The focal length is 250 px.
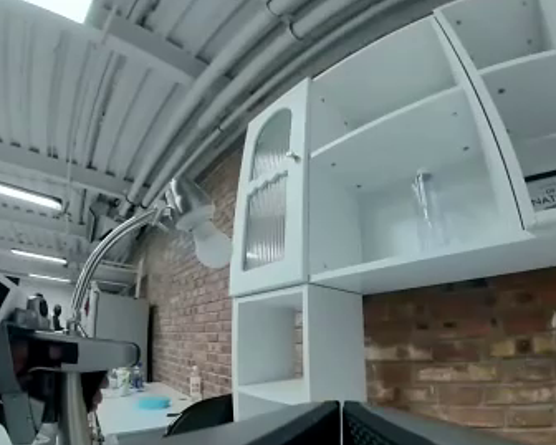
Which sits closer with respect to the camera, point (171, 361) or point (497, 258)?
point (497, 258)

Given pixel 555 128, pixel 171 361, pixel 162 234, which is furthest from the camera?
pixel 162 234

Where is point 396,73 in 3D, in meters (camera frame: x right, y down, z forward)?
(0.321, -0.466, 0.674)

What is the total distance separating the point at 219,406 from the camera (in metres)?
0.581

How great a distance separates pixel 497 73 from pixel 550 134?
25.6cm

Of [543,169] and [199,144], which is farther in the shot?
[199,144]

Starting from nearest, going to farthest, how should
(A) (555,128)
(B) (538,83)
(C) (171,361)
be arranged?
(B) (538,83)
(A) (555,128)
(C) (171,361)

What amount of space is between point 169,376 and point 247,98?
2073 mm

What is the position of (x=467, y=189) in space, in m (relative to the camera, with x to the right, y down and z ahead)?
(0.456, -0.106, 0.516)

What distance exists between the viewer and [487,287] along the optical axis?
452mm

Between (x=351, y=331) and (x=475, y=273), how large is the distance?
0.325m

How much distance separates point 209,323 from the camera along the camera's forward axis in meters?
1.415

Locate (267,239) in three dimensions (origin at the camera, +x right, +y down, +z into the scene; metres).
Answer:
(-0.029, 0.042, 0.660)

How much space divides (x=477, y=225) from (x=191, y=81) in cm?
185.3

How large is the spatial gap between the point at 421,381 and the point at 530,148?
669mm

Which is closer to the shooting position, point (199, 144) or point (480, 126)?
point (480, 126)

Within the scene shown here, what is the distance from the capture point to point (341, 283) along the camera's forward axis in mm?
513

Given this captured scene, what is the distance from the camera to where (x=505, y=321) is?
1.278ft

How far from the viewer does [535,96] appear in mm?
324

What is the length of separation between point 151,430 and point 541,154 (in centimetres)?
163.0

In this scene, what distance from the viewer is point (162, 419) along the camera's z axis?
95.0 cm

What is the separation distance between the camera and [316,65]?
1385mm

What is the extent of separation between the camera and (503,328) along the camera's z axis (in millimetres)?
387
